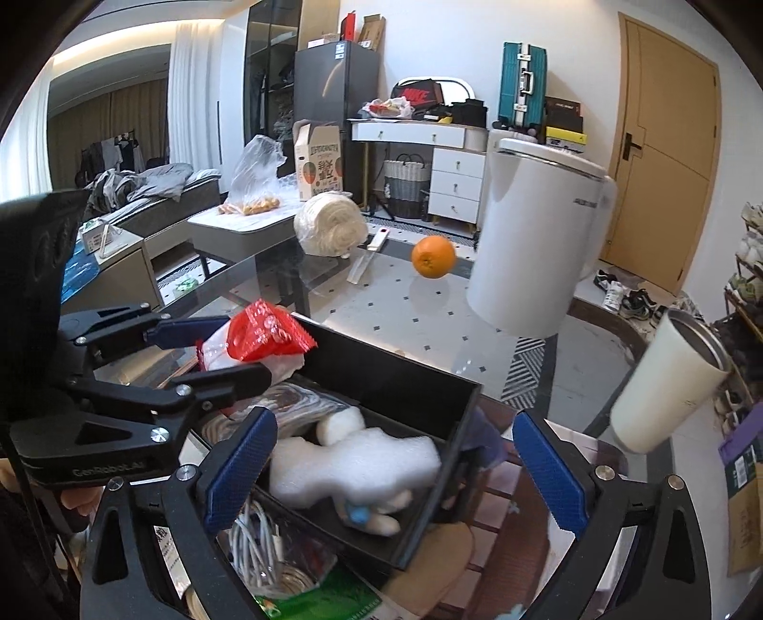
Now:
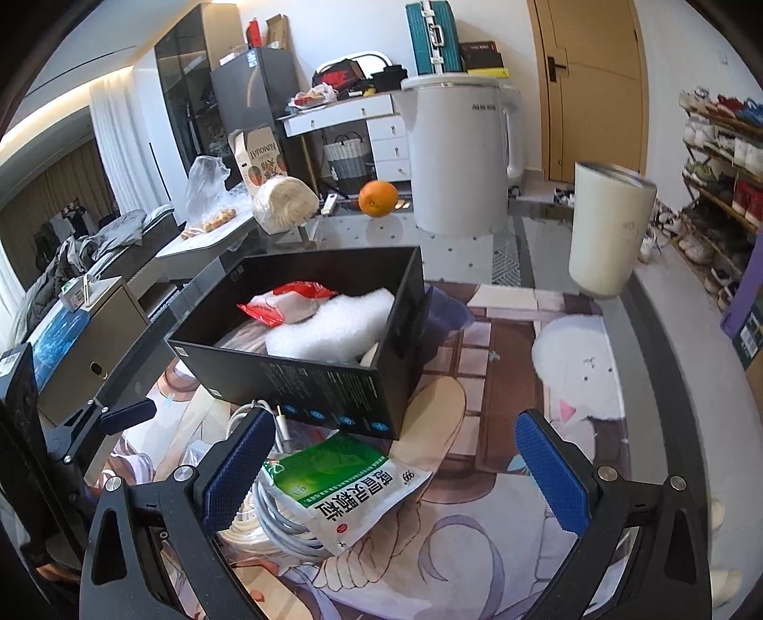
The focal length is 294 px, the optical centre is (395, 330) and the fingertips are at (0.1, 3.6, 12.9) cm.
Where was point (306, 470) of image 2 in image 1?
[301, 612]
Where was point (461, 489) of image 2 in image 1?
out of view
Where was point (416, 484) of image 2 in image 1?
out of view
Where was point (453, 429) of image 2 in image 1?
[451, 579]
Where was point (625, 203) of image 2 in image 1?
[698, 382]
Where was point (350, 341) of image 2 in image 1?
[369, 493]
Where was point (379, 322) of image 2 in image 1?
[412, 483]
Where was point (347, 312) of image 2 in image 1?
[377, 456]
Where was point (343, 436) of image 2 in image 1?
[341, 569]
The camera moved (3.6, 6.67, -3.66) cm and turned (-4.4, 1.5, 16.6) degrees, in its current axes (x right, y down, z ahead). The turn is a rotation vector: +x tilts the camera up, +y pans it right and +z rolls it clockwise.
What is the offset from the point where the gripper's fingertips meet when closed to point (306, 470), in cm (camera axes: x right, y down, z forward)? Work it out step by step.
In image 1: (301, 612)
Lens distortion: too large to triangulate
Estimated depth ~ 12.7 cm
Right of the camera ~ -4.3 cm
Down from the camera ~ 6.8 cm
Offset = (right, down, depth) - fingertips = (-4.3, 6.8, 12.7) - (0.1, 3.6, 12.9) = (-4.4, 3.2, -0.2) cm
If I closed now, would that point be between the fingertips? no
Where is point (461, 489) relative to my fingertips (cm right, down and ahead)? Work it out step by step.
In image 1: out of view, so can't triangulate
Estimated depth ~ 15.0 cm
Right of the camera ~ 3.8 cm
Down from the camera ~ 9.3 cm
Offset = (right, down, depth) - fingertips = (3.8, 9.3, 15.0) - (0.1, 3.6, 12.9) = (3.7, 5.7, 2.1) cm
If I closed now, would that point be between the fingertips? no
